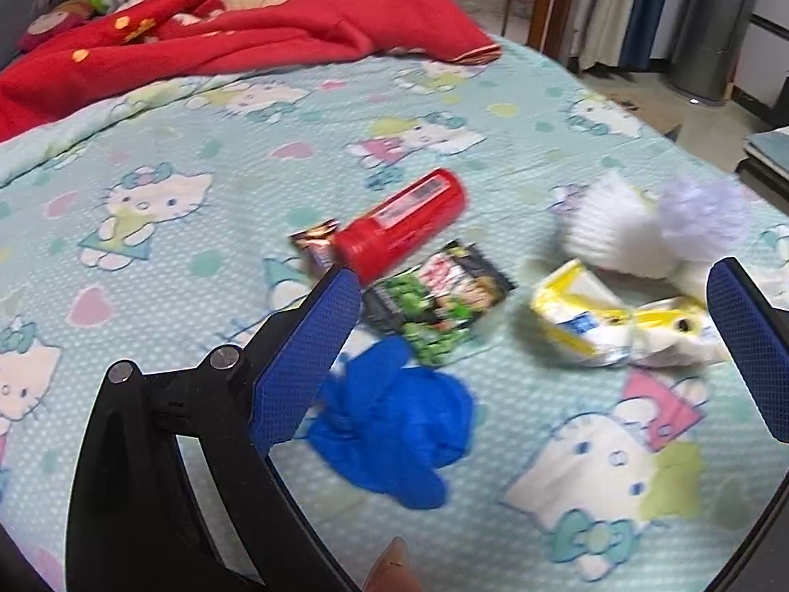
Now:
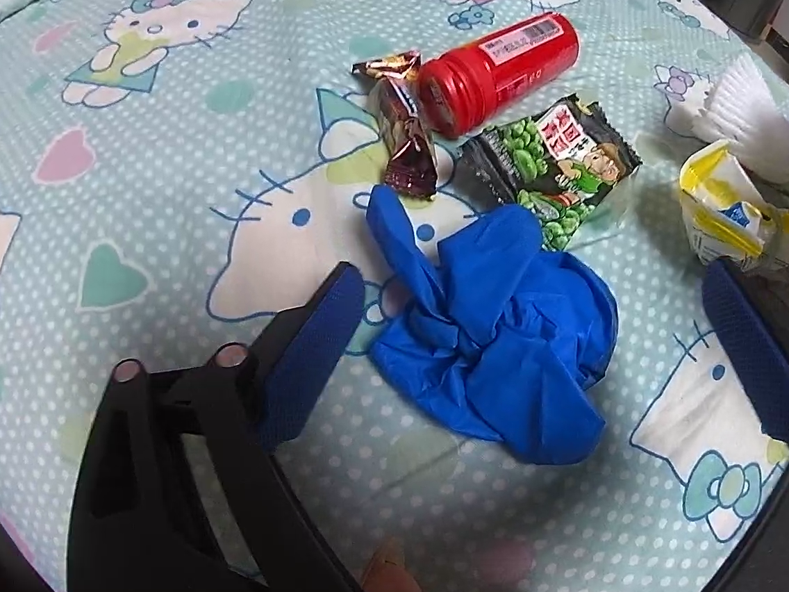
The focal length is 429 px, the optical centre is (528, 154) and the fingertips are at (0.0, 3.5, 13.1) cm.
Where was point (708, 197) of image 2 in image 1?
[560, 310]
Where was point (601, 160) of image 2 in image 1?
[475, 291]
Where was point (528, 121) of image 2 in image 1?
[411, 270]
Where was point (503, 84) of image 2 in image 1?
[395, 242]
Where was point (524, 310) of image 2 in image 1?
[390, 407]
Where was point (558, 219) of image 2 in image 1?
[437, 341]
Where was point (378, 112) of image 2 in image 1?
[309, 271]
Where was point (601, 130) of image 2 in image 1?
[477, 267]
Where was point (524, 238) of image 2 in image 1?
[391, 360]
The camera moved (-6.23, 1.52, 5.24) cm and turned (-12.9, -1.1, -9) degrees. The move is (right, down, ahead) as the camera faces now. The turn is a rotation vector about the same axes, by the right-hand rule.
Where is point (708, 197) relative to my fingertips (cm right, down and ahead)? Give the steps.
Match in image 1: (560, 310)
Lens distortion: small
With the camera's turn undone = (560, 310) rotated by (12.9, 1.1, 9) degrees = (550, 211)
Parallax in x = 550 - 708 = -158 px
Pixels from centre = 550 - 528 = 22 px
Depth = (focal length × move right - pixels from centre × move ahead) / parallax = (429 × (-6.23) - 22 × 5.24) / (-158) = (-2672.67 - 115.28) / (-158) = -2787.95 / (-158) = 17.6 cm
Right of the camera ≈ 7.9 cm
Down from the camera ≈ 1.9 cm
From the fingertips = (right, down, depth) - fingertips = (7.9, 1.9, 17.6) - (0.0, 3.5, 13.1) = (7.9, -1.6, 4.5) cm
Between the fingers? no
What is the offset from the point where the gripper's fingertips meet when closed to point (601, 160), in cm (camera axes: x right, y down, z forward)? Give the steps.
Match in image 1: (475, 291)
Lens distortion: small
With the camera's turn undone = (475, 291) rotated by (12.9, 1.1, 9) degrees = (473, 182)
Parallax in x = 473 - 601 = -128 px
Pixels from centre = 473 - 528 = -55 px
Depth = (focal length × move right - pixels from centre × move ahead) / parallax = (429 × (-6.23) - (-55) × 5.24) / (-128) = (-2672.67 - (-288.2)) / (-128) = -2384.47 / (-128) = 18.6 cm
Right of the camera = (x - centre x) × depth / focal length = (601 - 528) × 18.6 / 429 = 3.2 cm
Down from the camera = (y - centre y) × depth / focal length = (160 - 154) × 18.6 / 429 = 0.3 cm
From the fingertips = (right, down, depth) - fingertips = (3.2, 0.3, 18.6) - (0.0, 3.5, 13.1) = (3.2, -3.2, 5.5) cm
Between the fingers? no
